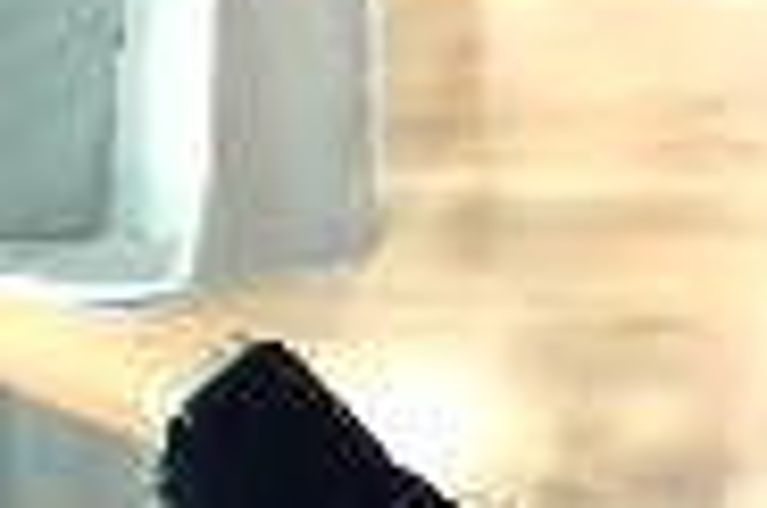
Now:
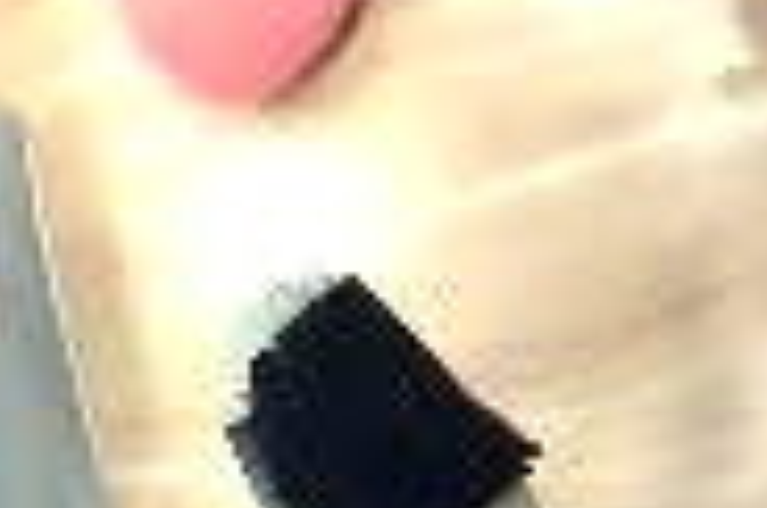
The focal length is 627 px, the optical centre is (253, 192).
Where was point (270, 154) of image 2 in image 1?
out of view
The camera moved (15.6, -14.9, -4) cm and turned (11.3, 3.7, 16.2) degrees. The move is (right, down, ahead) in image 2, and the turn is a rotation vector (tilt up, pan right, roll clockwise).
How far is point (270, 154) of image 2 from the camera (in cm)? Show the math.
In image 1: out of view, so can't triangulate
Depth by eye: about 34.5 cm
